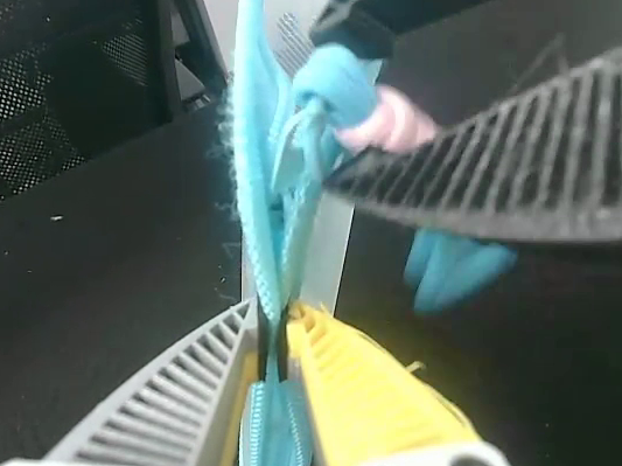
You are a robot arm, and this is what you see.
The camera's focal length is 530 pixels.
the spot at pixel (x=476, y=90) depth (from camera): 43cm
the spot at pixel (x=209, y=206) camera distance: 40cm
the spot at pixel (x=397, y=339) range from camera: 30cm
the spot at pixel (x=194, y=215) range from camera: 40cm
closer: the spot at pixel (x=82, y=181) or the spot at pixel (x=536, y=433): the spot at pixel (x=536, y=433)
